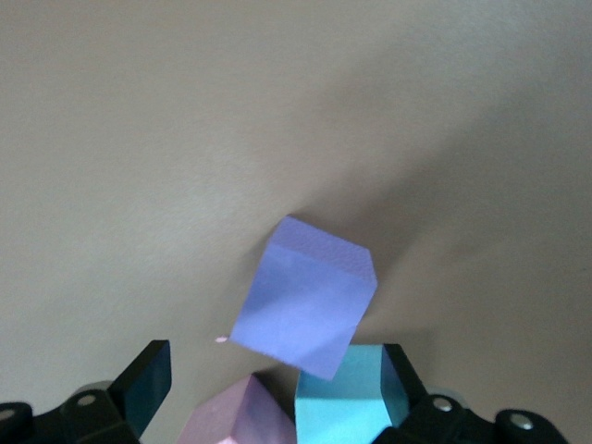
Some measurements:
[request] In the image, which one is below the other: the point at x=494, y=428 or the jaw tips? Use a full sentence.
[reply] In the image, the point at x=494, y=428 is below the jaw tips.
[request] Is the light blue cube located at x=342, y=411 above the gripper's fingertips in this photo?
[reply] No.
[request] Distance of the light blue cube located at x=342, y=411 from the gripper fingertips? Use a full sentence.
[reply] The distance from the fingertips to the light blue cube located at x=342, y=411 is 61 millimeters.
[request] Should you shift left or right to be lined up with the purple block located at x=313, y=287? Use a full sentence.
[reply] With respect to the fingers, the purple block located at x=313, y=287 is located on the right.
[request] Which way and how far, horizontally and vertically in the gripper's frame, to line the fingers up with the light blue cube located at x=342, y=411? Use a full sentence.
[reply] To line the gripper up with the light blue cube located at x=342, y=411 in its own frame, it should move 34 millimeters right and 42 millimeters down.
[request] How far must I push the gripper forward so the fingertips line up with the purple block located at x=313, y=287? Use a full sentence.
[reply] In the gripper's forward direction, the gap from the tips to the purple block located at x=313, y=287 measures 19 millimeters.
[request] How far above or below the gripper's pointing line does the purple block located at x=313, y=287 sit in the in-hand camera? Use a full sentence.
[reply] On the wrist cam picture, the purple block located at x=313, y=287 is away from where the fingers aim, vertically, by 30 millimeters up.
